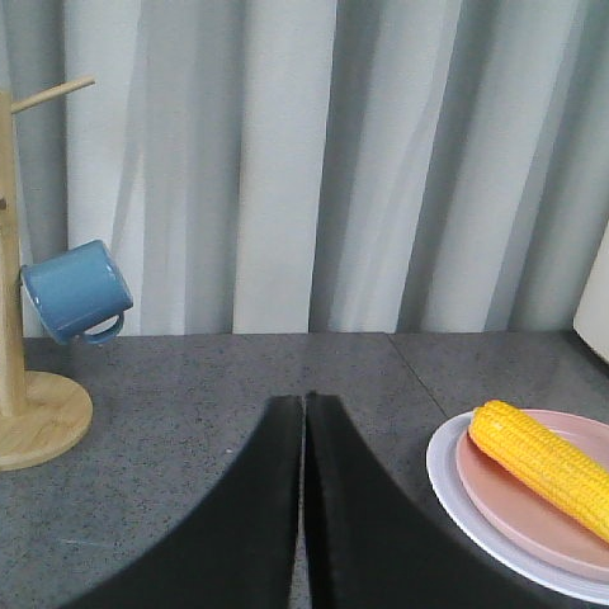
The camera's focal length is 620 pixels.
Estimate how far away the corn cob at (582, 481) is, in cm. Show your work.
True size ~ 4.6 cm
Endpoints: (562, 509), (595, 463)
Size in the image = sqrt((595 - 562)**2 + (509 - 463)**2) = 57 px
Distance = focal length * true size / size in the image = 620 * 4.6 / 57 = 50.0 cm
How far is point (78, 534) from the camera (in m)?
0.46
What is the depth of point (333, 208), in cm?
73.5
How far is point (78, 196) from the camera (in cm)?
64.2
